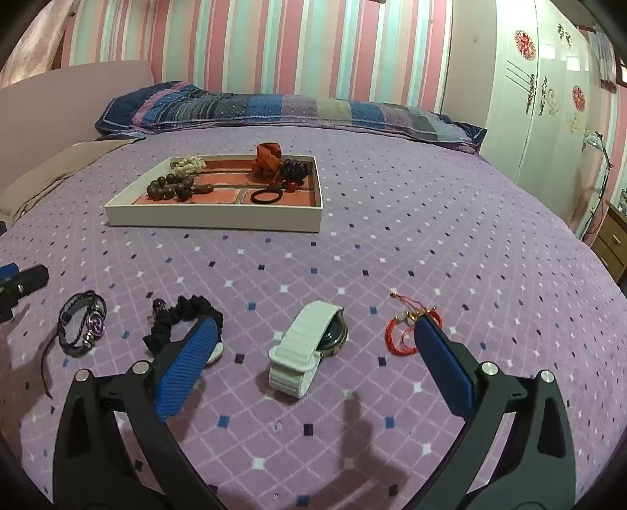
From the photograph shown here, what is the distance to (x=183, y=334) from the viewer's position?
0.547 feet

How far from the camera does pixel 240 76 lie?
134.4cm

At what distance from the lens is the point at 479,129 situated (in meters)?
1.031

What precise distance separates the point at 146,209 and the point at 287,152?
423 millimetres

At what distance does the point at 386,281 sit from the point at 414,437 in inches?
6.14

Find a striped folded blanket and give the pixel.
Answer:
(274, 110)

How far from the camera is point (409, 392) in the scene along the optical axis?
14.2cm

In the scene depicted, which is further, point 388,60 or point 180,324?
point 388,60

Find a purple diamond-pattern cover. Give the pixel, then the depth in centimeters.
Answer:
(392, 243), 30.0 centimeters

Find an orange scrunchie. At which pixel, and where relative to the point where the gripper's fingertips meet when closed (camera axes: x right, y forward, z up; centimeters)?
(267, 158), offset (-8.0, 27.1, 19.5)

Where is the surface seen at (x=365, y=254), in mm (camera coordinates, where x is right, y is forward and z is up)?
(61, 277, -5)

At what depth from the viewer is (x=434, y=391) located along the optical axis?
14.1 cm

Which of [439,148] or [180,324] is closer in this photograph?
[180,324]

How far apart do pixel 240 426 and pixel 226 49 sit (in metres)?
1.960

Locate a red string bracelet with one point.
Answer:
(399, 334)

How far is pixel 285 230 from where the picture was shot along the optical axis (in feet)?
0.982

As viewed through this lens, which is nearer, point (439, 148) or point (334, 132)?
point (334, 132)

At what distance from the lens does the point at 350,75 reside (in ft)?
4.489

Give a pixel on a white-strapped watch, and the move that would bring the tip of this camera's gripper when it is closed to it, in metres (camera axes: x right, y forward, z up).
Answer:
[306,348], offset (-0.005, 0.001, -0.020)

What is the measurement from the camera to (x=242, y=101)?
0.980 meters

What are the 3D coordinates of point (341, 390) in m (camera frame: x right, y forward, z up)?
(0.020, 0.145, -0.096)

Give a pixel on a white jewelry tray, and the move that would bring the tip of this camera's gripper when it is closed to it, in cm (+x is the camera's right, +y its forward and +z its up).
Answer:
(211, 220), offset (-12.8, 15.5, 7.3)

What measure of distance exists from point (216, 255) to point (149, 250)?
3.58 inches
